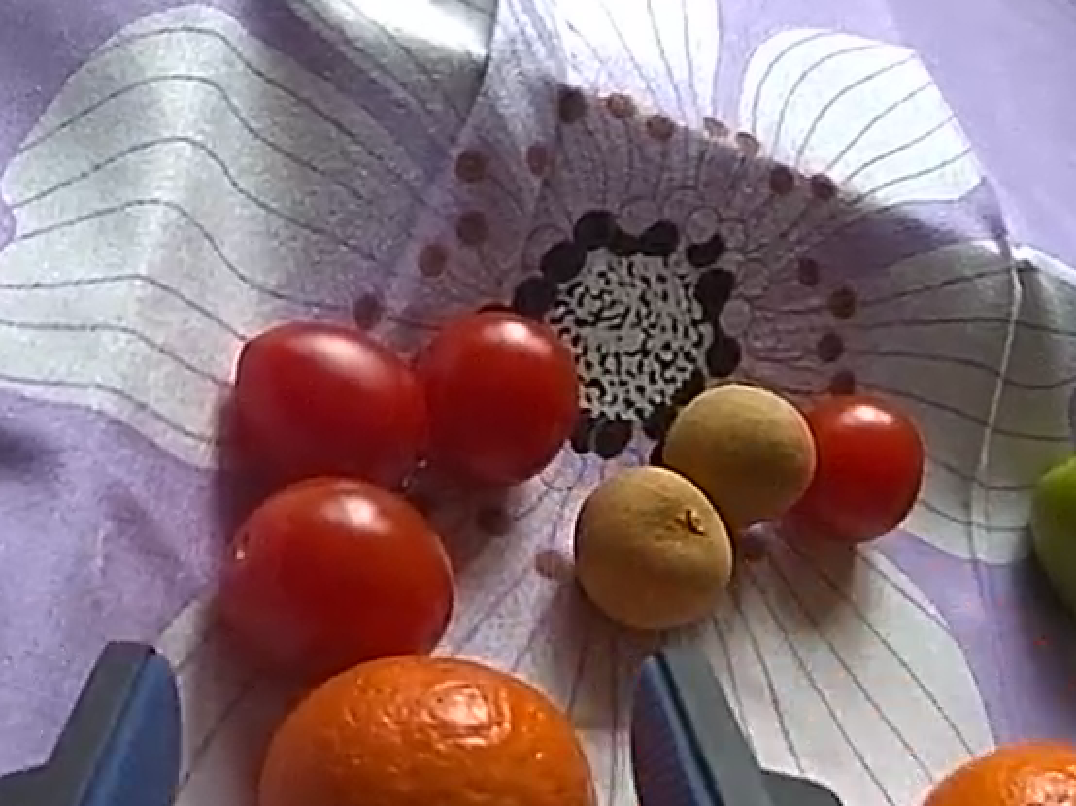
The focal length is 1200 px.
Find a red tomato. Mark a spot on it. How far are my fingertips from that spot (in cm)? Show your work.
Where the fingertips would meet: pixel (424, 690), depth: about 13.1 cm
Red tomato: pixel (338, 575), depth: about 15.5 cm
Ahead = object depth - fingertip depth = 15.5 - 13.1 = 2.4 cm
Right of the fingertips: about -1.1 cm
Down from the fingertips: about -0.9 cm
Total distance = sqrt(ahead^2 + right^2 + down^2) = sqrt(2.4^2 + (-1.1)^2 + (-0.9)^2) = 2.8 cm
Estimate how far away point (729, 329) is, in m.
0.224
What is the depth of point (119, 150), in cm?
17.6
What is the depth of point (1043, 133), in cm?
33.6
